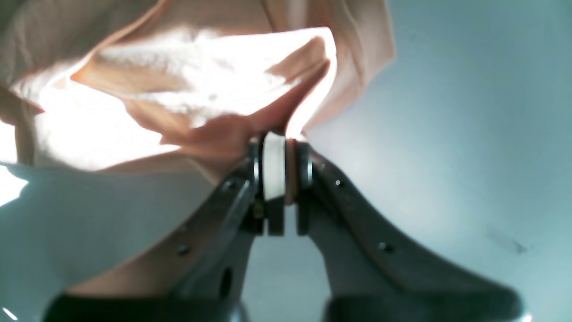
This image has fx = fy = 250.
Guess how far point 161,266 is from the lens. The camera sees point 161,266 at a depth of 2.1 inches.
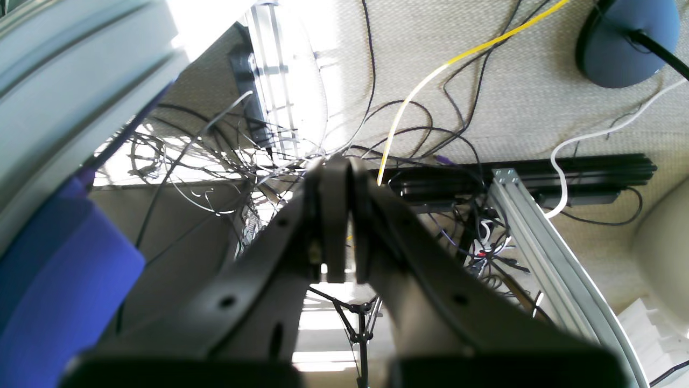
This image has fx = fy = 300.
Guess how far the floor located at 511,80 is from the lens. The camera sees the floor located at 511,80 at a depth of 24.1 inches.
